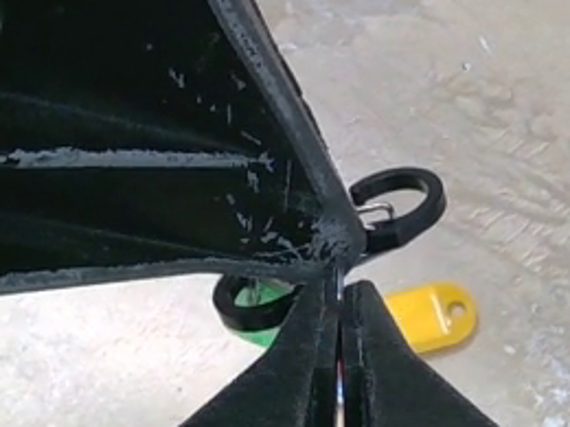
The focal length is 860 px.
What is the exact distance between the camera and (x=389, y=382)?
0.317 ft

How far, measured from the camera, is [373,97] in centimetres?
32.0

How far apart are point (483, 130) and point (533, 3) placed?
0.06 meters

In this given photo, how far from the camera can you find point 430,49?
0.33m

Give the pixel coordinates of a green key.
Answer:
(266,307)

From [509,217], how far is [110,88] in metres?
0.20

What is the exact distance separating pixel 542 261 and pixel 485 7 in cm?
10.8

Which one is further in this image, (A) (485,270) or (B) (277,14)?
(B) (277,14)

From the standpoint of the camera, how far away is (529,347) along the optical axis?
273 mm

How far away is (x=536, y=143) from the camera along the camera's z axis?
304 mm

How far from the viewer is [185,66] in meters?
0.12

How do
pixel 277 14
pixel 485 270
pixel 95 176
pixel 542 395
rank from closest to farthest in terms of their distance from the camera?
pixel 95 176 → pixel 542 395 → pixel 485 270 → pixel 277 14

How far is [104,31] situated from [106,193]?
27 mm

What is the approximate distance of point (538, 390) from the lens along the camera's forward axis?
10.48 inches

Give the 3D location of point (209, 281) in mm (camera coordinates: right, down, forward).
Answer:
(-25, 23, 298)

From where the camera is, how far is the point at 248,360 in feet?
0.93

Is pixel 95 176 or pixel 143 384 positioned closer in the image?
pixel 95 176

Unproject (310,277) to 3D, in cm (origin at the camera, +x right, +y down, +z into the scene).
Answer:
(0.5, 1.1, 15.7)
